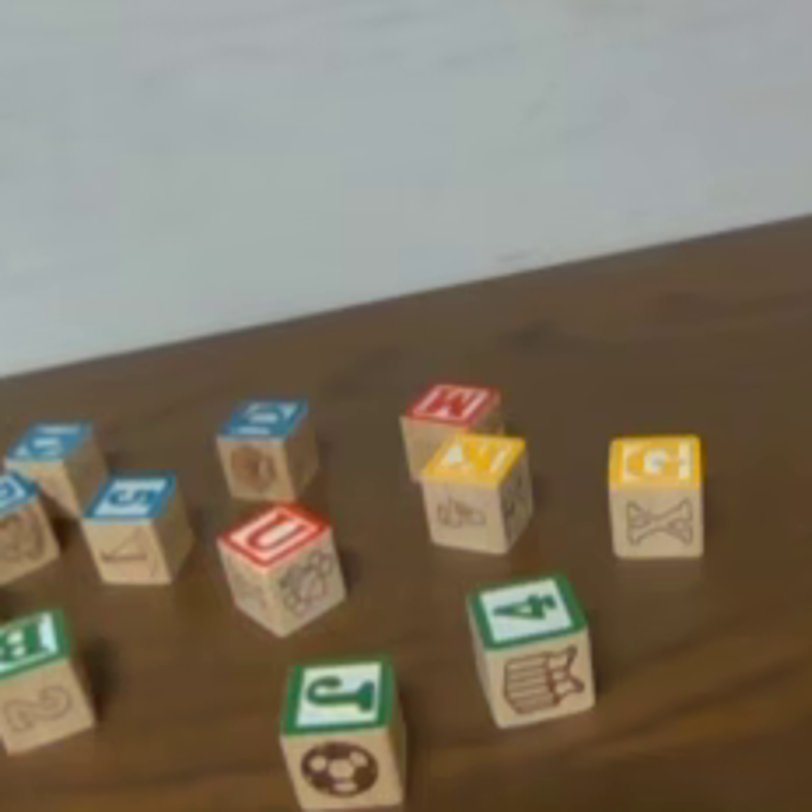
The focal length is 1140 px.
(1) If a spotlight crossed the photo starting at the right edge, would it light the blue-lettered cube at (12,547) before or after lighting the centre?
Solution: after
(2) Told to pick the object farther left in the photo, which should the robot choose: the blue-lettered cube at (12,547) or the yellow-faced cube at (477,467)?
Solution: the blue-lettered cube
